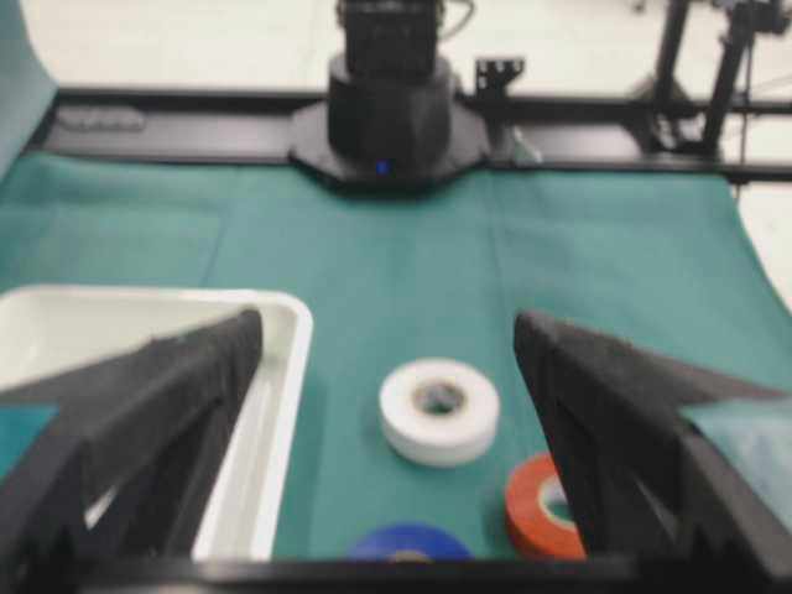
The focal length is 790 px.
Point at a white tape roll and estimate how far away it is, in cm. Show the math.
Location: (438, 405)
Opposite edges: (380, 412), (499, 412)
Span in the image = 499 - 380 = 119 px
Actual span ~ 7.5 cm
Distance from the camera = focal length * actual span / span in the image = 790 * 7.5 / 119 = 49.8 cm
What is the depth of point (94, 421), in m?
0.10
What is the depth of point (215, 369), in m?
0.13
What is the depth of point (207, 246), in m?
0.68
